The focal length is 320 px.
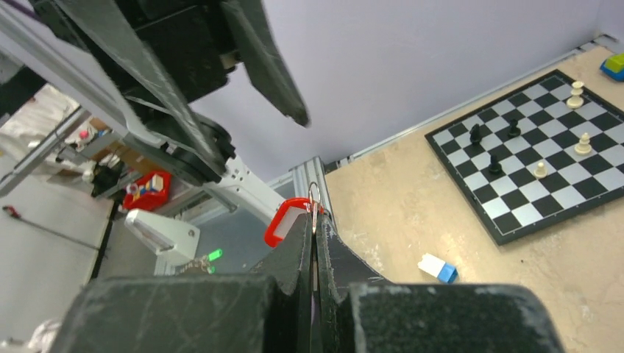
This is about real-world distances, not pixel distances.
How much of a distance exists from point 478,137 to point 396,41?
27.9 centimetres

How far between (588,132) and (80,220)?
3.17m

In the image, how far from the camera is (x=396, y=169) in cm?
77.8

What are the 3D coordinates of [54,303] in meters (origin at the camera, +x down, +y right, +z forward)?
(0.829, -1.780, 2.136)

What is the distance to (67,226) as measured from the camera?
2.46 m

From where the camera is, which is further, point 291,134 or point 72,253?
point 72,253

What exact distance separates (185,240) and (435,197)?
68.5 cm

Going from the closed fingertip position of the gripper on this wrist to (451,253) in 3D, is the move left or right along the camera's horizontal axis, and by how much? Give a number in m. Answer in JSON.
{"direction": "right", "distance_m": 0.256}

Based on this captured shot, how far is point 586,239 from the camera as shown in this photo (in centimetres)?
51.8

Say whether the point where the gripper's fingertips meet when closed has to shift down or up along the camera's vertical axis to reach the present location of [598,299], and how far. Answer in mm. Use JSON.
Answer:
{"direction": "down", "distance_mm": 151}

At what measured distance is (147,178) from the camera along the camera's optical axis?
50.21 inches

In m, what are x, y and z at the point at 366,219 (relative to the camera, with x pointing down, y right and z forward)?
(0.089, 0.112, 0.741)

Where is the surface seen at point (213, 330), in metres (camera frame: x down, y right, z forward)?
(0.014, -0.010, 0.030)

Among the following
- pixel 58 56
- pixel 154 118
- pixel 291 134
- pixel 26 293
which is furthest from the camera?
pixel 26 293

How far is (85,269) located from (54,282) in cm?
24.6

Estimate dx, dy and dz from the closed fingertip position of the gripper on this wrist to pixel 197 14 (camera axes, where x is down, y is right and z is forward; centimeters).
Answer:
(-11.9, -6.5, 2.7)

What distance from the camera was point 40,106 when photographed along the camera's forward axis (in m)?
1.33

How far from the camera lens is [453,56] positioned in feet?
2.49

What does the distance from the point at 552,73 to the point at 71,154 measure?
54.36 inches

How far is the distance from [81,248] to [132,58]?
2.99m

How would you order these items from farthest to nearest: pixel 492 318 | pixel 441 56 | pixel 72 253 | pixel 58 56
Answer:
pixel 72 253
pixel 441 56
pixel 58 56
pixel 492 318

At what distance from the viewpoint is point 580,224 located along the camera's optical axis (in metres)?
0.53

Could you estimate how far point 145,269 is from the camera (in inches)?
89.17

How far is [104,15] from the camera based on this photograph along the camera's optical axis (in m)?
0.14

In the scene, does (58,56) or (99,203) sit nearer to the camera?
(58,56)

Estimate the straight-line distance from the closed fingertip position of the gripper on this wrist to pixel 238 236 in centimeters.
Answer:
78.3

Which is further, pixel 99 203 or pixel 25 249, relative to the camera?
pixel 99 203
